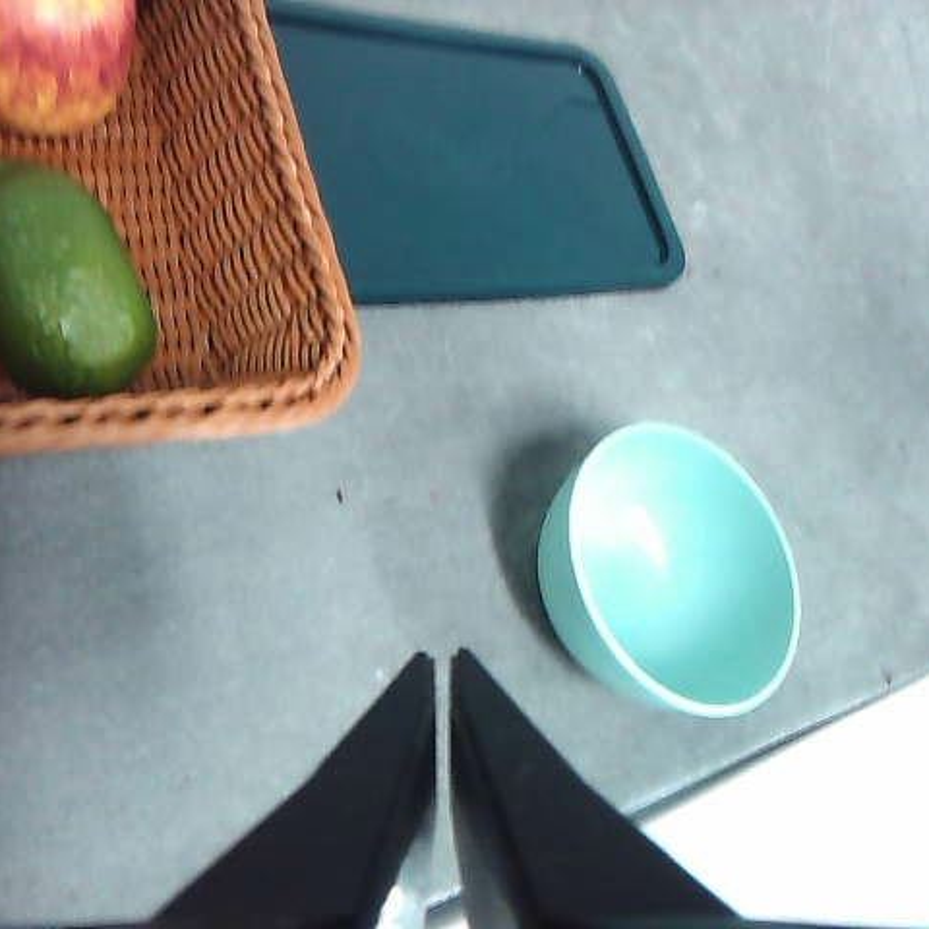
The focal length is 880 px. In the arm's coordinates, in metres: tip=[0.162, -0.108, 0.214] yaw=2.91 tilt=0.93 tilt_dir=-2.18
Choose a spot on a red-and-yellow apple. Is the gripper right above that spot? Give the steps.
Red-and-yellow apple: pixel (29, 55)
Spot straight below the gripper: (167, 818)
Gap right in the picture ≈ -0.090 m
Gap up in the picture ≈ 0.220 m
Picture right, in the arm's axes = (cos(yaw), sin(yaw)) = (cos(2.91), sin(2.91)) = (-0.973, 0.230)
Picture up, in the arm's axes = (-sin(yaw), cos(yaw)) = (-0.230, -0.973)
Move = gap right × picture right + gap up × picture up = -0.090 × (-0.973, 0.230) + 0.220 × (-0.230, -0.973) = (0.037, -0.235) m
New position = tip + move = (0.162, -0.108) + (0.037, -0.235) = (0.199, -0.343) m
Length of the move = √(0.037² + (-0.235)²) = 0.238 m
Lined up (within 0.02 m)? 0.238 ≥ 0.02, so no
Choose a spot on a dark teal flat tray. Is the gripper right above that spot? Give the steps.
Dark teal flat tray: pixel (469, 163)
Spot straight below the gripper: (167, 818)
Gap right in the picture ≈ 0.104 m
Gap up in the picture ≈ 0.320 m
Picture right, in the arm's axes = (cos(yaw), sin(yaw)) = (cos(2.91), sin(2.91)) = (-0.973, 0.230)
Picture up, in the arm's axes = (-sin(yaw), cos(yaw)) = (-0.230, -0.973)
Move = gap right × picture right + gap up × picture up = 0.104 × (-0.973, 0.230) + 0.320 × (-0.230, -0.973) = (-0.175, -0.287) m
New position = tip + move = (0.162, -0.108) + (-0.175, -0.287) = (-0.013, -0.395) m
Length of the move = √((-0.175)² + (-0.287)²) = 0.336 m
Lined up (within 0.02 m)? 0.336 ≥ 0.02, so no
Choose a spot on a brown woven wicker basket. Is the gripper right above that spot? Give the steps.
Brown woven wicker basket: pixel (277, 291)
Spot straight below the gripper: (167, 818)
Gap right in the picture ≈ 0.003 m
Gap up in the picture ≈ 0.173 m
Picture right, in the arm's axes = (cos(yaw), sin(yaw)) = (cos(2.91), sin(2.91)) = (-0.973, 0.230)
Picture up, in the arm's axes = (-sin(yaw), cos(yaw)) = (-0.230, -0.973)
Move = gap right × picture right + gap up × picture up = 0.003 × (-0.973, 0.230) + 0.173 × (-0.230, -0.973) = (-0.043, -0.168) m
New position = tip + move = (0.162, -0.108) + (-0.043, -0.168) = (0.119, -0.276) m
Length of the move = √((-0.043)² + (-0.168)²) = 0.173 m
Lined up (within 0.02 m)? 0.173 ≥ 0.02, so no
